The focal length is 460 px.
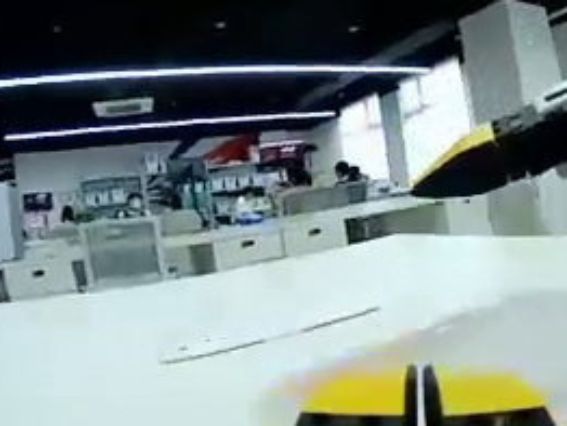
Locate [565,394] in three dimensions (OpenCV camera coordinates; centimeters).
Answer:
(17.0, 12.5, 23.7)

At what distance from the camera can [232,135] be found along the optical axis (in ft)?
20.035

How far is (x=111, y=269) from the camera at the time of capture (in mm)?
2253

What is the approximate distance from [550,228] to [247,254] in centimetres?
278.3

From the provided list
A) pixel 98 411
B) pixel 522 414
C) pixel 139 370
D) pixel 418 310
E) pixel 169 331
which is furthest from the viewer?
pixel 169 331

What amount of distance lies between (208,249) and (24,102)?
454.3cm

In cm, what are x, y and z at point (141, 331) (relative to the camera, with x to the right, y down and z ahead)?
(-21.5, 17.4, 63.6)

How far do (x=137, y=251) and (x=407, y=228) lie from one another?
1.934 meters

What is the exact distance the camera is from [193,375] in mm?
445

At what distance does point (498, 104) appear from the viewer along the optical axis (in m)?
3.909

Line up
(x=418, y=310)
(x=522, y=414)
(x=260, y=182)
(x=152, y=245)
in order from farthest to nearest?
(x=260, y=182) > (x=152, y=245) > (x=418, y=310) > (x=522, y=414)

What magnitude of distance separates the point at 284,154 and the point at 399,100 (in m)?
1.566

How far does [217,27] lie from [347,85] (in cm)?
210.3

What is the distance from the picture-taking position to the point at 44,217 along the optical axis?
611.6 cm

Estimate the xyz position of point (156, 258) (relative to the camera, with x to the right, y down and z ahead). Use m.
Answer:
(-0.661, 0.241, 2.297)

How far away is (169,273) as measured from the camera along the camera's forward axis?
2.477 meters

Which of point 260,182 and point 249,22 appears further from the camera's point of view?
point 260,182

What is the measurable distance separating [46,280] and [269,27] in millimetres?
3309

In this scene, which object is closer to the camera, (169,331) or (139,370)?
(139,370)

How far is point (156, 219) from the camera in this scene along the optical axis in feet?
7.463

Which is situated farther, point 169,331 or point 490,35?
point 490,35

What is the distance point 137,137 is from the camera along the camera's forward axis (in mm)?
6430

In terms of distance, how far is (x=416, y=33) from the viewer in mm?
4721
